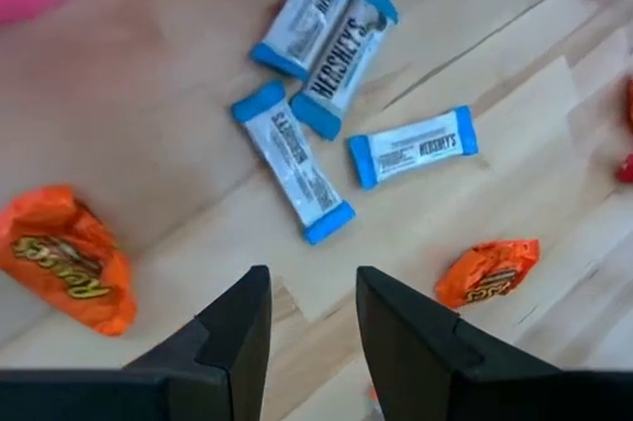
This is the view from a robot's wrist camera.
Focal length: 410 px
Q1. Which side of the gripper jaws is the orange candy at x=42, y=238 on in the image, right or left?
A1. Left.

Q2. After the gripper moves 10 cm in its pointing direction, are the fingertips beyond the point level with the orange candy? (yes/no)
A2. Yes.

